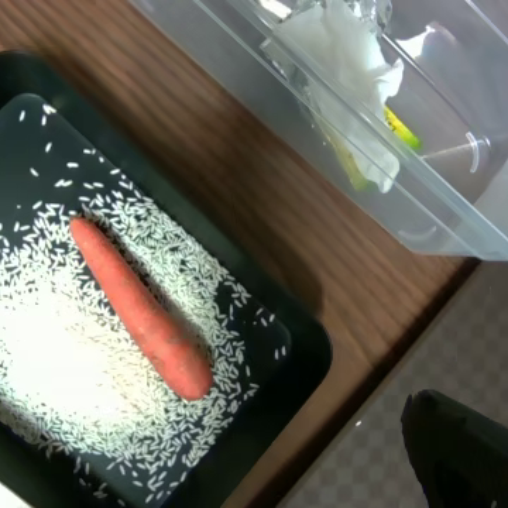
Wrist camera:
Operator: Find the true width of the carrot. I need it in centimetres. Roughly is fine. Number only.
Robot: 2
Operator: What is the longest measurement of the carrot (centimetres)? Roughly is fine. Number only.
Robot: 14
